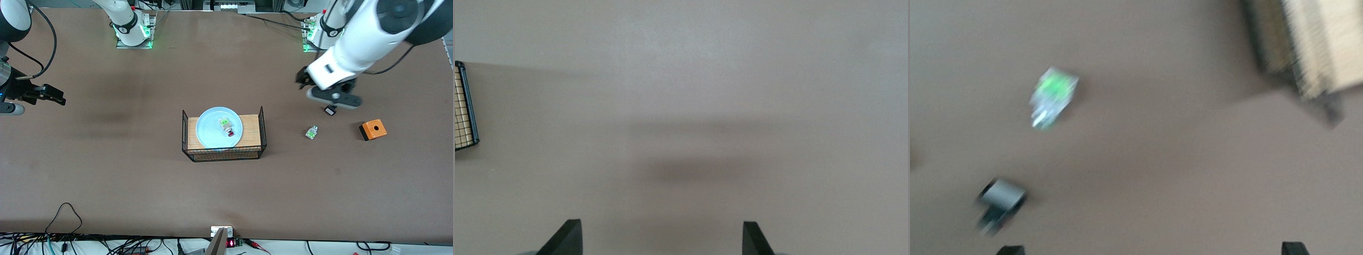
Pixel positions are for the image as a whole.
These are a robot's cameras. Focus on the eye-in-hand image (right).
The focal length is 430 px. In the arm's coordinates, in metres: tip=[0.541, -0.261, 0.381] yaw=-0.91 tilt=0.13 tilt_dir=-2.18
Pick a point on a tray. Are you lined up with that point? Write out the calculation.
Tray: at (1325, 8)
Going straight down, the gripper lands at: (1162, 74)
Offset right in the image ≈ 0.146 m
Offset up in the image ≈ 0.082 m
Image right, in the arm's axes = (cos(yaw), sin(yaw)) = (cos(-0.91), sin(-0.91)) = (0.614, -0.790)
Image up, in the arm's axes = (-sin(yaw), cos(yaw)) = (0.790, 0.614)
Move = offset right × image right + offset up × image up = 0.146 × (0.614, -0.790) + 0.082 × (0.790, 0.614) = (0.154, -0.065) m
New position = tip + move = (0.541, -0.261) + (0.154, -0.065) = (0.695, -0.326) m
Distance to move = √(0.154² + (-0.065)²) = 0.167 m
Lined up (within 0.02 m)? 0.167 ≥ 0.02, so no
